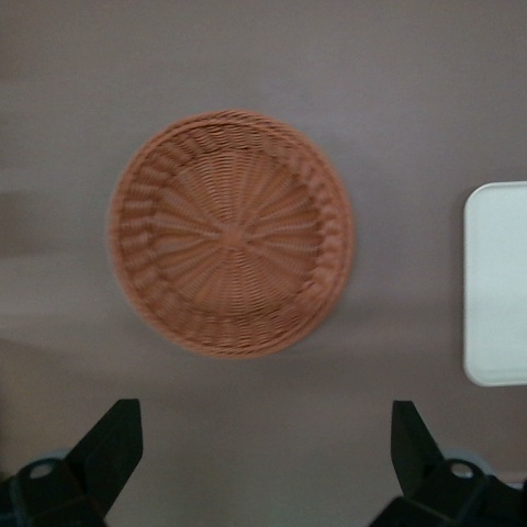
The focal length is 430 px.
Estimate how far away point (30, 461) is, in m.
0.61
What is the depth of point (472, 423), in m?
0.58
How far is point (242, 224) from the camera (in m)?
0.54
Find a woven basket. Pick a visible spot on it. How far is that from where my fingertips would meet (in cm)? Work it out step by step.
Where the fingertips would meet: at (270, 405), depth ≈ 16.3 cm
Woven basket: at (231, 235), depth ≈ 54.6 cm
Ahead = object depth - fingertip depth = 54.6 - 16.3 = 38.3 cm
Right of the fingertips ≈ -7.8 cm
Down from the fingertips ≈ -9.6 cm
Distance = sqrt(ahead^2 + right^2 + down^2) = sqrt(38.3^2 + (-7.8)^2 + (-9.6)^2) = 40.2 cm
